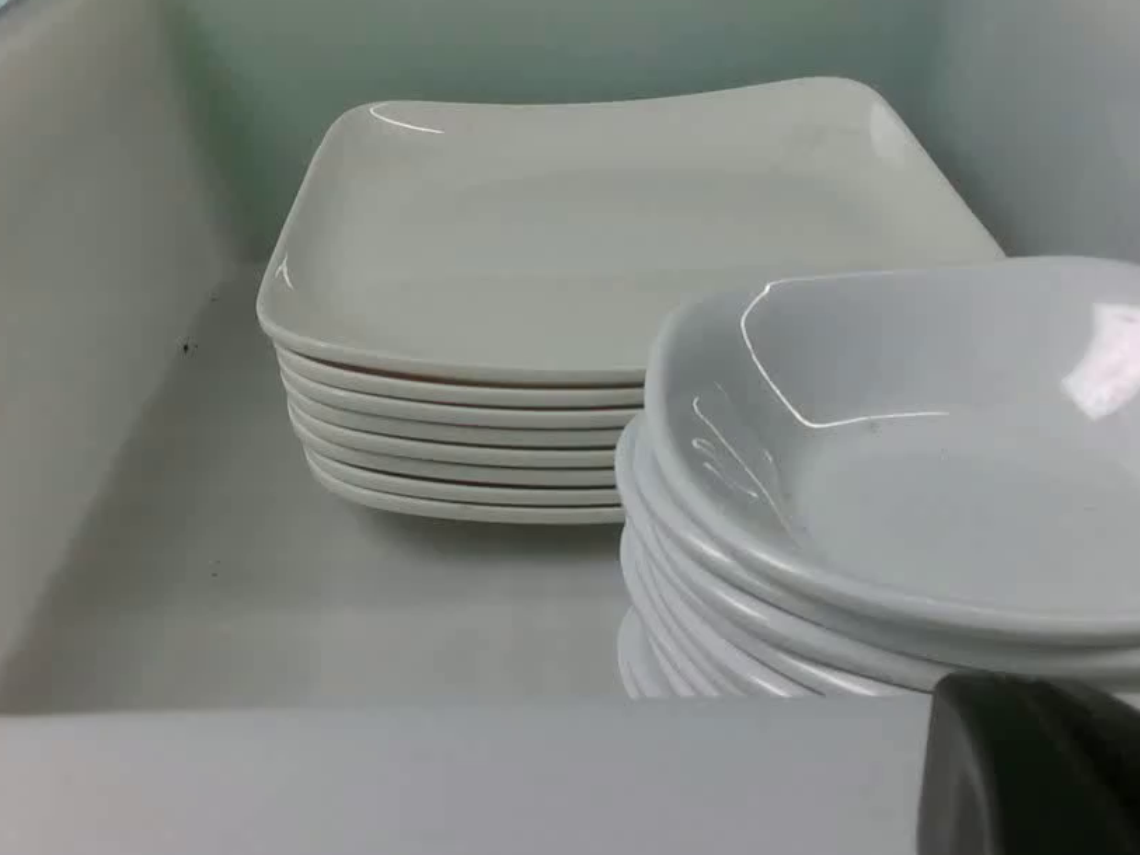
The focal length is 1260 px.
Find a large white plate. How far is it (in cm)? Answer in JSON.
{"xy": [505, 230], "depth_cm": 45.1}
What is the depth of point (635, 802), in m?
0.126
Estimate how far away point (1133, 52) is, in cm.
39.2
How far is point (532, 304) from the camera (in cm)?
40.1
